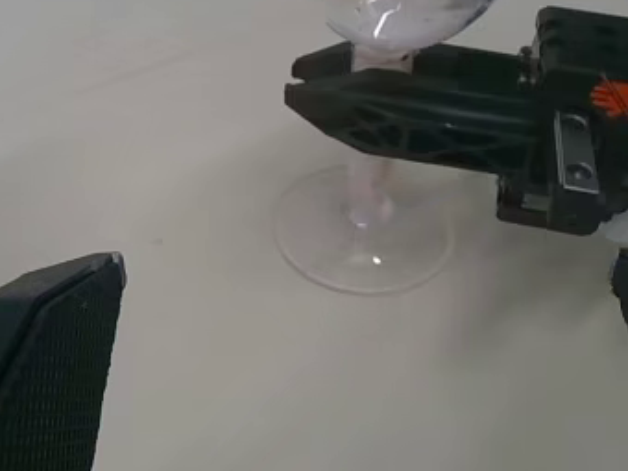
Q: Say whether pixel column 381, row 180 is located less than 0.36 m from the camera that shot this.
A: Yes.
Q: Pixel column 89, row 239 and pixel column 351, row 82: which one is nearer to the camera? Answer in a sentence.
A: Pixel column 351, row 82 is in front.
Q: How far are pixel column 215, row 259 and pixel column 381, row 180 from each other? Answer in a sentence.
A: The distance is about 0.066 m.
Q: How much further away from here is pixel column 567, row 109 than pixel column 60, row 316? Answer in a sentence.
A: Pixel column 567, row 109 is farther by 0.118 m.
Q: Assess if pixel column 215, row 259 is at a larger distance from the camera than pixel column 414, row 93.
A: Yes.
